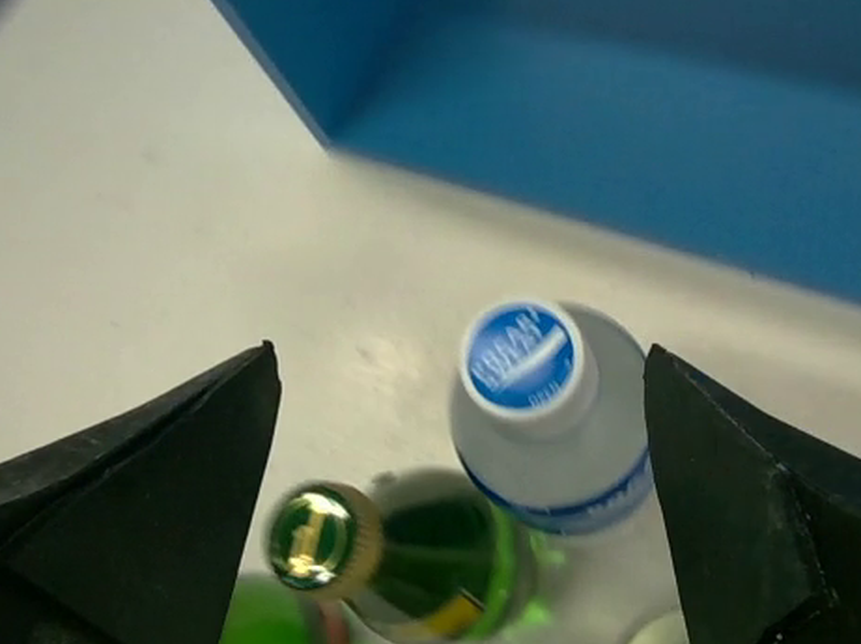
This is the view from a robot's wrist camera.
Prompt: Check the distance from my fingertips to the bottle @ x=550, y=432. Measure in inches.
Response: 1.4 inches.

